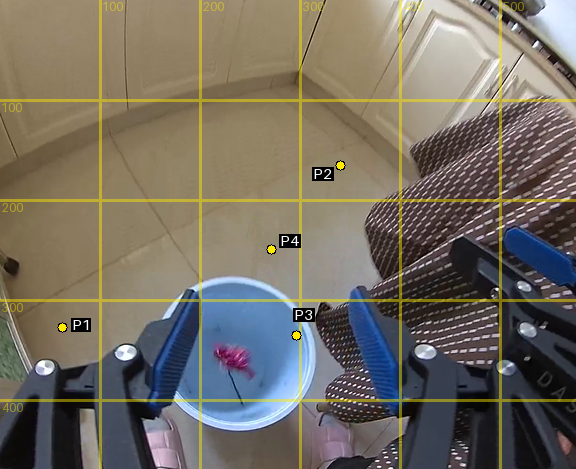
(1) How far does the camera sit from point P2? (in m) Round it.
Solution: 1.13
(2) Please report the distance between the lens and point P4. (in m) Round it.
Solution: 0.83
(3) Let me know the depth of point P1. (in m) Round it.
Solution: 0.53
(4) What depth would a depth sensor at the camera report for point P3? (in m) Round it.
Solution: 0.49
